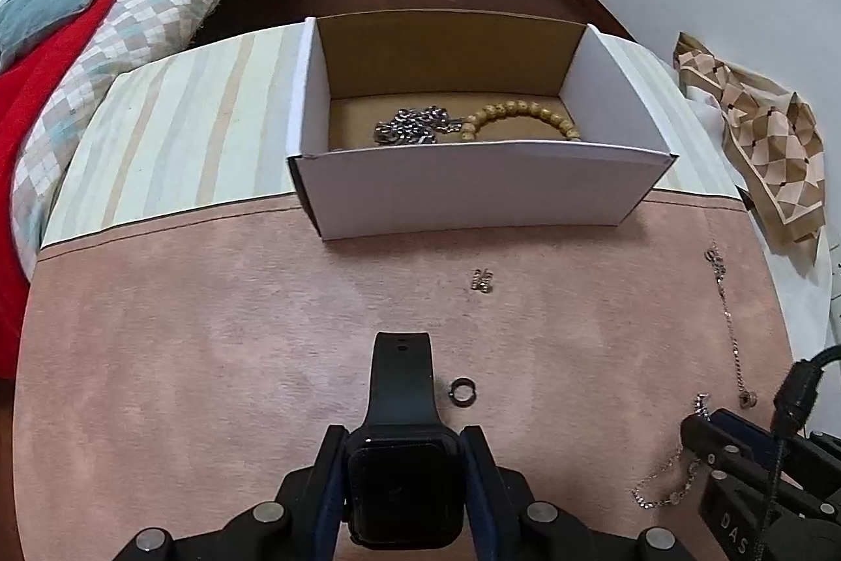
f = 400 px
Prompt: A snug case is made for the box @ [365, 67] and another for the black smartwatch @ [405, 467]. Which case should the gripper reach for to store the black smartwatch @ [405, 467], the smaller box or the bigger box?
Response: the smaller box

Prompt: If someone assumed the box @ [365, 67] was exactly as large as the black smartwatch @ [405, 467], would they overestimate or underestimate the size of the box @ [365, 67]?
Response: underestimate

